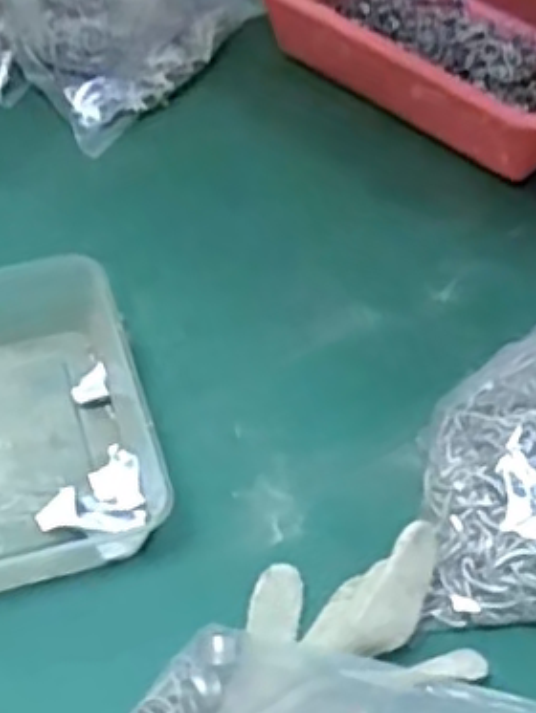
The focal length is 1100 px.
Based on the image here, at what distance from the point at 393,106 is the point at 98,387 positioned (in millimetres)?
337

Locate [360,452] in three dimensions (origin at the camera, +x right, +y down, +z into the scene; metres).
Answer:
(0.059, 0.061, 0.690)

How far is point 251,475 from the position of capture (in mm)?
679

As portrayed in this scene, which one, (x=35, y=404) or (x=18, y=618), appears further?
(x=35, y=404)

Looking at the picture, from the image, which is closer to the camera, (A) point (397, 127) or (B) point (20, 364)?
(B) point (20, 364)

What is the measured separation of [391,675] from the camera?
53.1 cm

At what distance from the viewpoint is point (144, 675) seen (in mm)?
570

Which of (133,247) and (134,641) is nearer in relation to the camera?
(134,641)

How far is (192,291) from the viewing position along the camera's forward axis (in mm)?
786

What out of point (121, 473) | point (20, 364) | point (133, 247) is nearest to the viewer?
point (121, 473)

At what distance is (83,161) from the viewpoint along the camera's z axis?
85.1cm

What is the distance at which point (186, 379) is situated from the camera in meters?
0.731

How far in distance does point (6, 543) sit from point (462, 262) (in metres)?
0.375

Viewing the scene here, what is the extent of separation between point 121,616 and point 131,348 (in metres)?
0.202

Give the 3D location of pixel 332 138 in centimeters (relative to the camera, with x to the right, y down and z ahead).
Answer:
(5.1, -16.7, 88.8)

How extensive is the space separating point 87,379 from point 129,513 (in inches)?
4.24

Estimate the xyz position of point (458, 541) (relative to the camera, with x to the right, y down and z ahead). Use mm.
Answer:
(105, 102, 596)

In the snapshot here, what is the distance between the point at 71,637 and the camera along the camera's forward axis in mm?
595

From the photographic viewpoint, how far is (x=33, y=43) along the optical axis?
879mm

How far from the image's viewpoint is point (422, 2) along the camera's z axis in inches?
37.35

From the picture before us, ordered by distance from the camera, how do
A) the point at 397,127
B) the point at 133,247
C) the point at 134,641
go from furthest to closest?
the point at 397,127, the point at 133,247, the point at 134,641

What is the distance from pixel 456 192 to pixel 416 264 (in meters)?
0.084

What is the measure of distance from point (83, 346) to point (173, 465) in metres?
0.109
